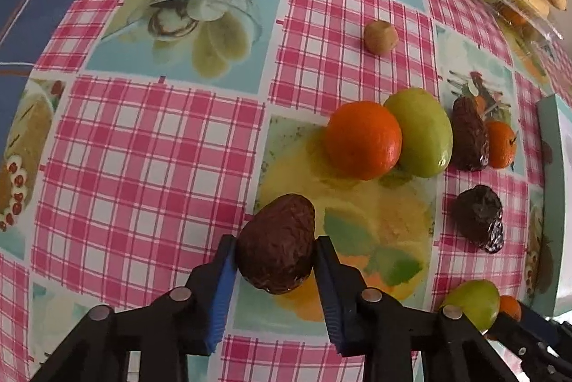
(1) To move the green fruit at x=423, y=120 farther from the middle of the picture, which way would it have to go, left or right?
Solution: Right.
(2) Which side of the dark brown wrinkled avocado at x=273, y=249, right or left from the camera's view, can a gripper come in from sideways with no risk of bumping the small orange at x=363, y=136?
Solution: Left.
(3) Would sliding the green fruit at x=423, y=120 a little leftward in the image bring it nearer to the dark brown wrinkled avocado?
Solution: Yes.
